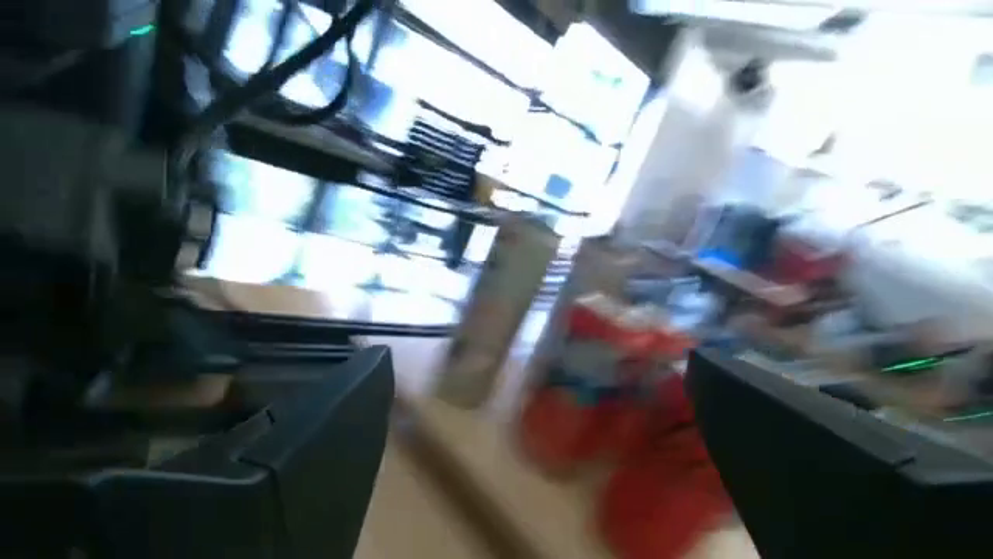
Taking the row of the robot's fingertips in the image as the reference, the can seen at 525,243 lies above it.
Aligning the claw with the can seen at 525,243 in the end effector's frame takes 3 mm to the right and 48 mm down.
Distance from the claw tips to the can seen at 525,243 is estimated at 263 mm.
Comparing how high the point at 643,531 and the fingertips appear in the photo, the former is lower.
